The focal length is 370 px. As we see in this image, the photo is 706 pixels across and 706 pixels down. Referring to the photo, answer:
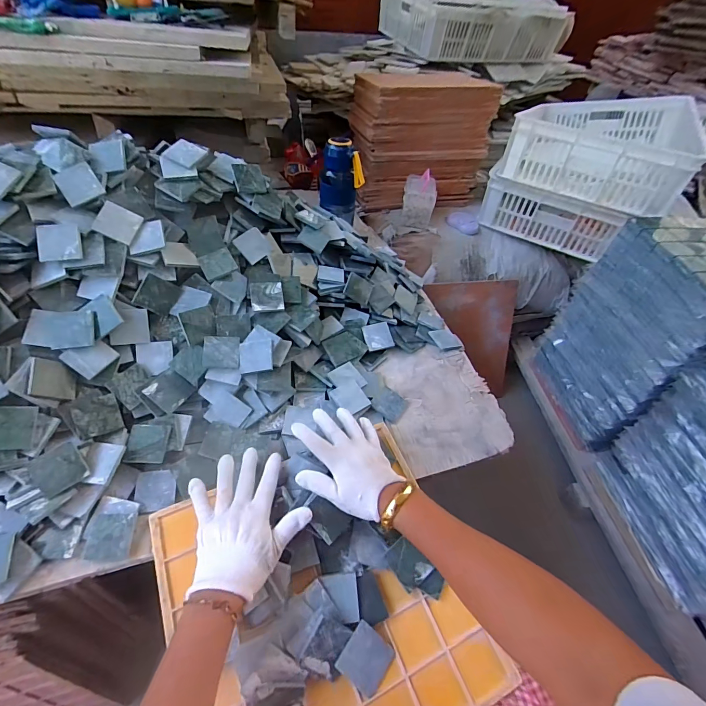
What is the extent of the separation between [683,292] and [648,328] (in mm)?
126

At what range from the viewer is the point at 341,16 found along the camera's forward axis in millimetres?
1995

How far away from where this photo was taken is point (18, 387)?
1.493ft

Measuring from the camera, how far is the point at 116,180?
54.4cm

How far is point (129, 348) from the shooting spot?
549 millimetres

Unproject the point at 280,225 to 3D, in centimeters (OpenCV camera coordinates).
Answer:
(-13.1, -23.1, 66.3)

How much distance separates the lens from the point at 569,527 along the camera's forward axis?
0.997m

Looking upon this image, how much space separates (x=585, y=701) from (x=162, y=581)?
0.422 m

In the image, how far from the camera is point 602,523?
0.981m

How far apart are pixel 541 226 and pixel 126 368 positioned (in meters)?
1.100

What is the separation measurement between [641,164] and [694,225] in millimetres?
177

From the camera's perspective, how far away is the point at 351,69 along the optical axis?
130.1cm

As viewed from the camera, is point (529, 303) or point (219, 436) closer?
point (219, 436)

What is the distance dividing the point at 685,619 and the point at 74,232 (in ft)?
4.417

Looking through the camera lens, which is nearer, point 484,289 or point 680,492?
point 680,492

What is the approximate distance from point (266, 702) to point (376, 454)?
0.259m

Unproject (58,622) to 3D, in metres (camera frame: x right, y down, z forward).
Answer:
(-0.448, 0.409, 0.556)

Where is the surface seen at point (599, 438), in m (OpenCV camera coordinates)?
(0.701, 0.242, 1.041)

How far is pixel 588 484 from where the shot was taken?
1047 millimetres

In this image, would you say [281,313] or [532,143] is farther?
[532,143]

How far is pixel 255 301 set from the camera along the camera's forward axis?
22.74 inches

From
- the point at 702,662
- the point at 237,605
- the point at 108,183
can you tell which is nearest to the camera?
the point at 237,605

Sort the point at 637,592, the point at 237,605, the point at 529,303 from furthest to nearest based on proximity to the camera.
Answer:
1. the point at 529,303
2. the point at 637,592
3. the point at 237,605
